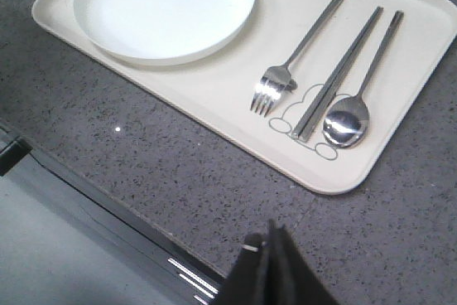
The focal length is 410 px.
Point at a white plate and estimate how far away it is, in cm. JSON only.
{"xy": [159, 14], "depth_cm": 42.4}
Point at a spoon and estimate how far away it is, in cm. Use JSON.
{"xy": [346, 120], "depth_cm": 35.1}
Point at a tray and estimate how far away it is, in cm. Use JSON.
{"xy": [210, 89], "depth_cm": 37.8}
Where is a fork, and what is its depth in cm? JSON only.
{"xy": [276, 80], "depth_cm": 36.9}
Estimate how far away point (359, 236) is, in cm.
30.9
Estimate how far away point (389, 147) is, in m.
0.349
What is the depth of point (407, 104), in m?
0.366
